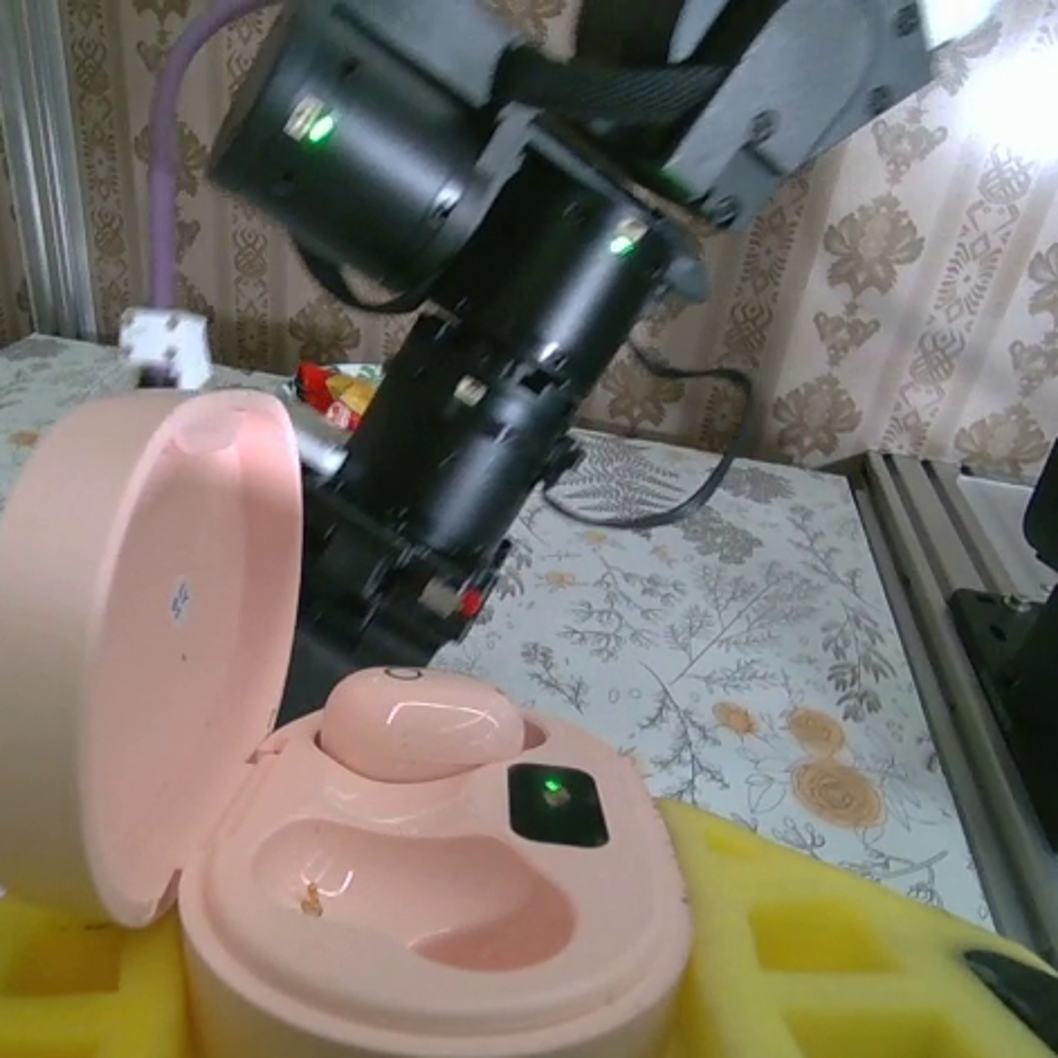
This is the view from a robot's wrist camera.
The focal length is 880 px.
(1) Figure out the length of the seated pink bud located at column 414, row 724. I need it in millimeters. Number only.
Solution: 20
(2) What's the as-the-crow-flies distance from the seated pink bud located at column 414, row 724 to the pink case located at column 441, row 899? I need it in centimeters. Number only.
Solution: 2
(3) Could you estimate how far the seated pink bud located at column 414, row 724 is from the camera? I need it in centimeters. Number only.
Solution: 8
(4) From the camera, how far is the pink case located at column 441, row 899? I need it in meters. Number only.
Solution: 0.07
